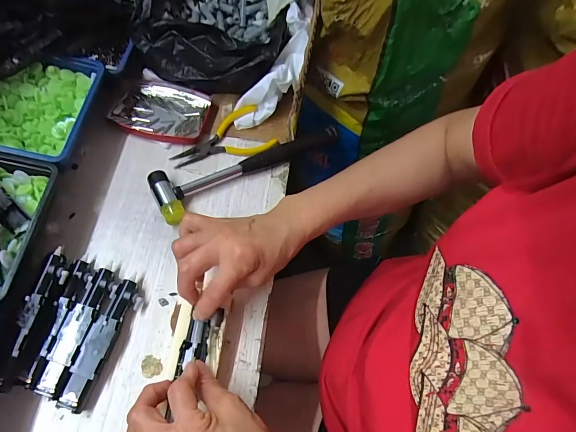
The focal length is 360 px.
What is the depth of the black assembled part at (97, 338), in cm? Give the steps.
Opposite edges: (131, 280), (66, 408)
Physical size parallel to the image plane ~ 13.3 cm
Apparent size = sqrt((131 - 66)**2 + (408 - 280)**2) = 144 px
Depth = focal length * physical size / apparent size = 360 * 13.3 / 144 = 33.2 cm
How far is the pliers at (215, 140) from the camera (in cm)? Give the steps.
Opposite edges: (170, 159), (256, 106)
Physical size parallel to the image plane ~ 12.2 cm
Apparent size = sqrt((256 - 170)**2 + (159 - 106)**2) = 101 px
Depth = focal length * physical size / apparent size = 360 * 12.2 / 101 = 43.5 cm
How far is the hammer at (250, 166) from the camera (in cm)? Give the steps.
Opposite edges: (161, 215), (334, 129)
Physical size parallel to the image plane ~ 22.3 cm
Apparent size = sqrt((334 - 161)**2 + (215 - 129)**2) = 193 px
Depth = focal length * physical size / apparent size = 360 * 22.3 / 193 = 41.6 cm
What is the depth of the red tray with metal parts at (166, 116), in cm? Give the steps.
Opposite edges: (117, 101), (205, 126)
Physical size parallel to the image plane ~ 11.4 cm
Apparent size = sqrt((205 - 117)**2 + (126 - 101)**2) = 91 px
Depth = focal length * physical size / apparent size = 360 * 11.4 / 91 = 45.1 cm
